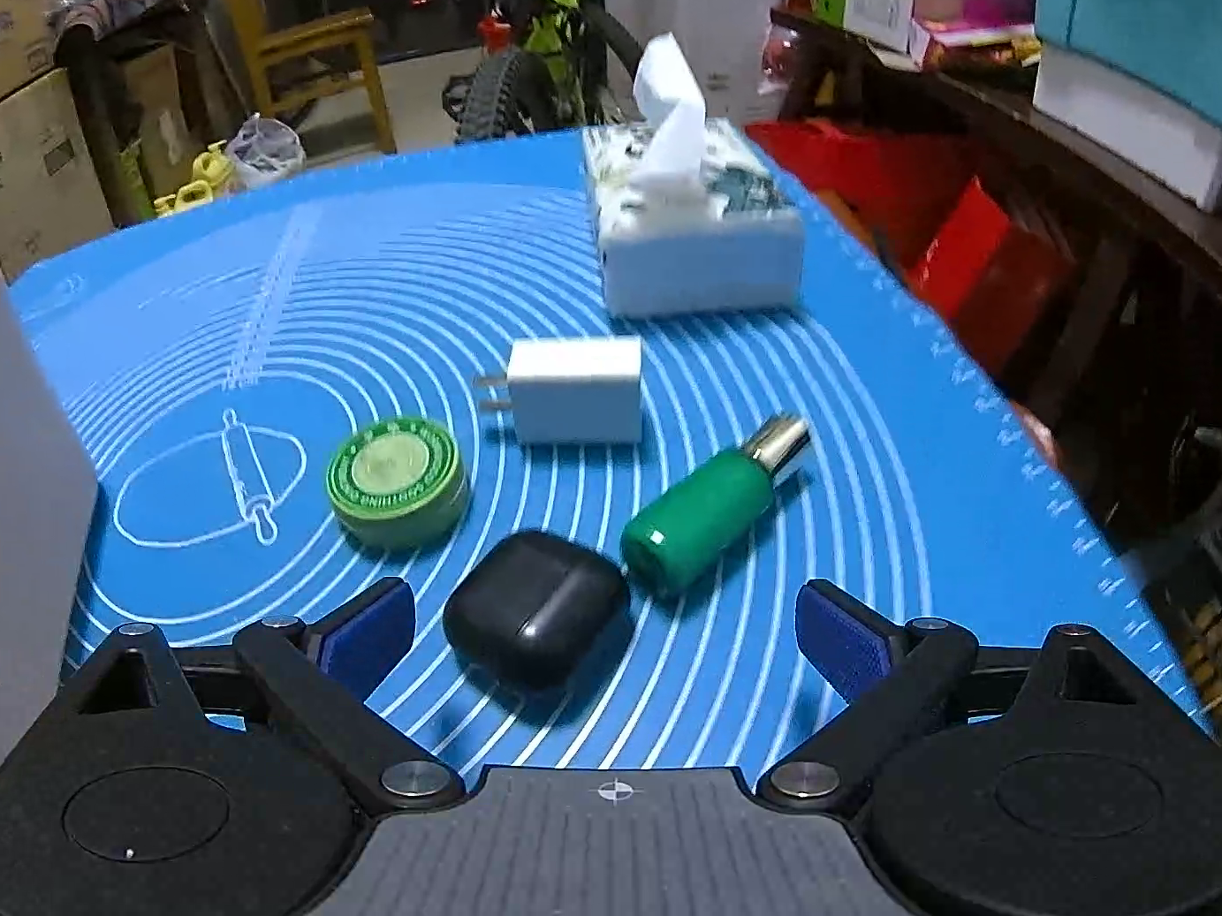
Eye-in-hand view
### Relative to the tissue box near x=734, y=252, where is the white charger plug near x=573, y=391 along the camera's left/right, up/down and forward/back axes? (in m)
0.067 metres left; 0.066 metres down; 0.053 metres back

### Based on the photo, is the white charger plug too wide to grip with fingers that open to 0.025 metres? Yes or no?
Yes

